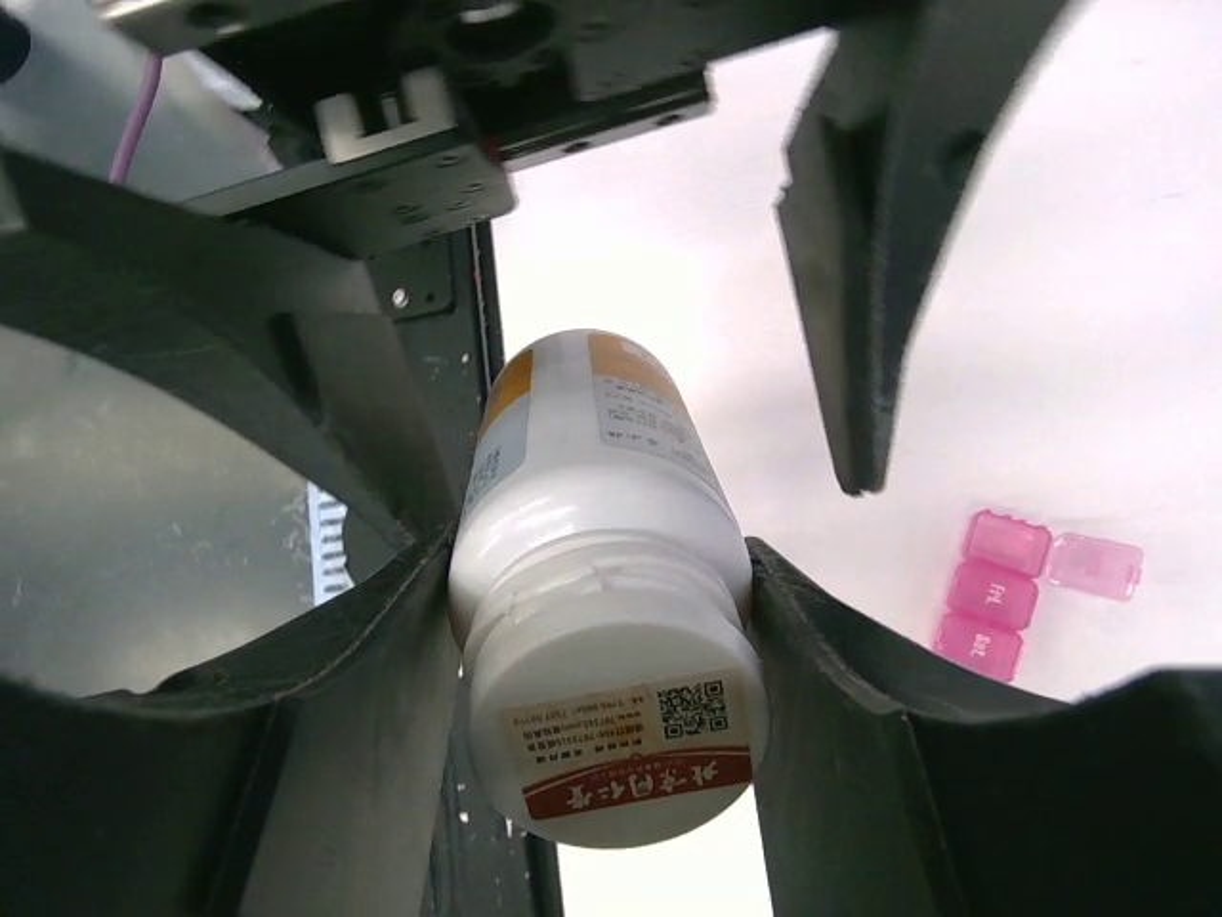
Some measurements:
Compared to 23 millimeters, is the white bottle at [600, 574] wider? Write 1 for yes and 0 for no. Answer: 1
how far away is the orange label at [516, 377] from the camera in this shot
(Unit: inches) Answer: 6.4
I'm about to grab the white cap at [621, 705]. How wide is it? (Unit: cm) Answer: 3.6
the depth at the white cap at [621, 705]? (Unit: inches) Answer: 3.7
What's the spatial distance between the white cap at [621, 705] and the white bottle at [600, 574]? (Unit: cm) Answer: 1.7
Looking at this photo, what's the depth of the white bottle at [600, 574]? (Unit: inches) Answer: 3.8
